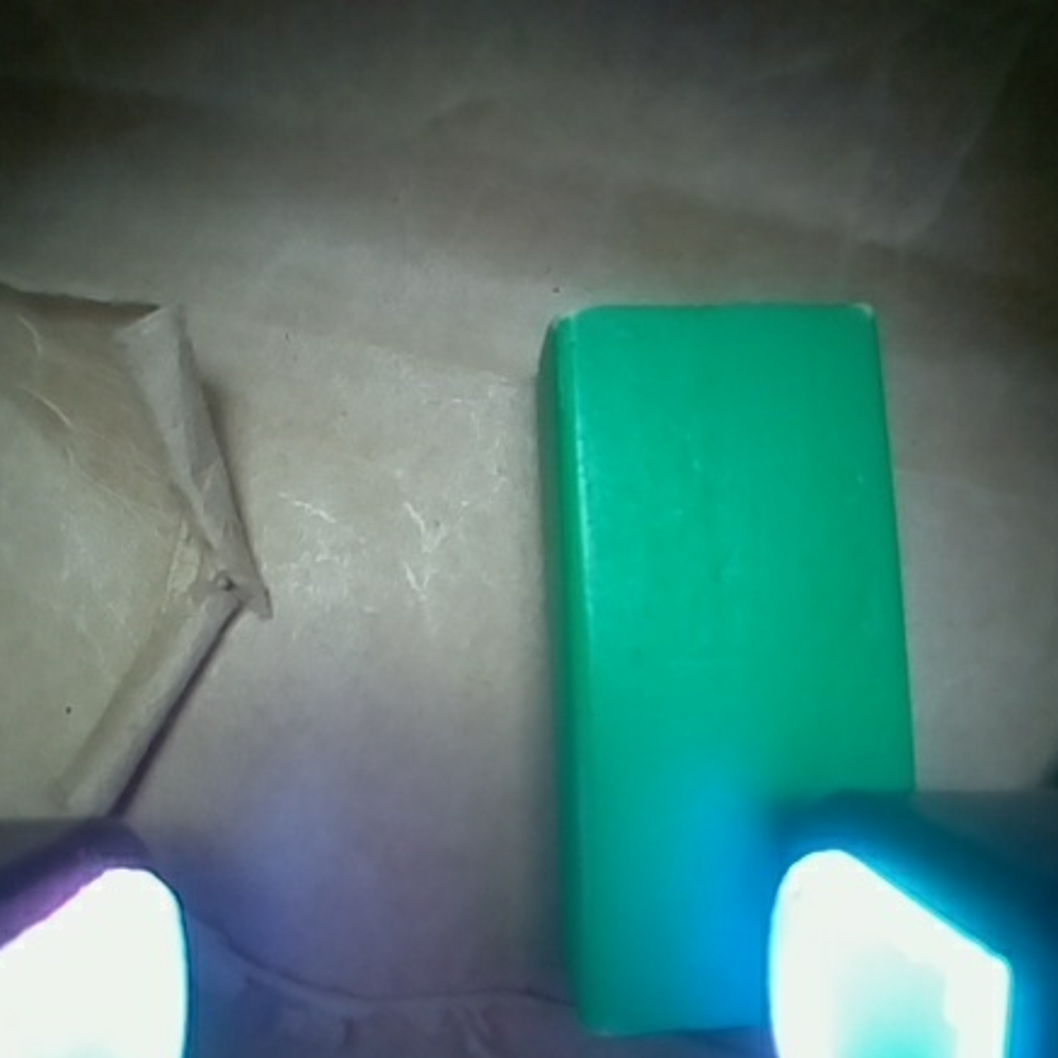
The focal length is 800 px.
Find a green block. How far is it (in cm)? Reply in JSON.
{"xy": [717, 461], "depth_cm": 6.4}
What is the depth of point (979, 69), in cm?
7.8
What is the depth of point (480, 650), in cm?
7.4
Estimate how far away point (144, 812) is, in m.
0.072
